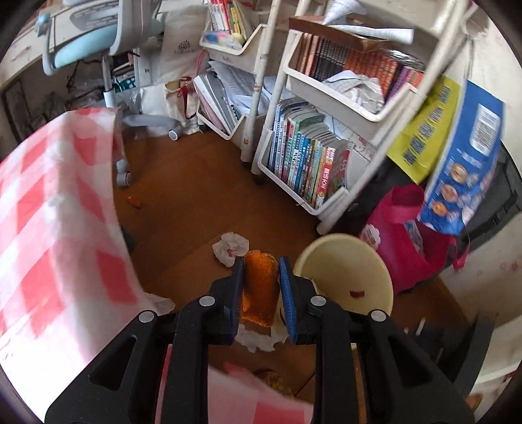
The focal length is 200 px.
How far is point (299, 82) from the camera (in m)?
0.375
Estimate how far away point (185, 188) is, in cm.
64.6
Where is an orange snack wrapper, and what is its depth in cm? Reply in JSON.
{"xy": [260, 290], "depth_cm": 10.9}
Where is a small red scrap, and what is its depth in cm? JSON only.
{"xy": [357, 293], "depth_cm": 40.2}
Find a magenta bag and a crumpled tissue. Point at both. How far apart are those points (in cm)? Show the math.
Magenta bag: at (407, 247), depth ≈ 31.3 cm
Crumpled tissue: at (230, 247), depth ≈ 56.2 cm
Gap in the image plane ≈ 37.5 cm
Depth gap = 56.2 − 31.3 = 24.9 cm
Straight-line distance = √(gap in the image plane² + depth gap²) = √(37.5² + 24.9²) = 45.0 cm
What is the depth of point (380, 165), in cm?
37.3
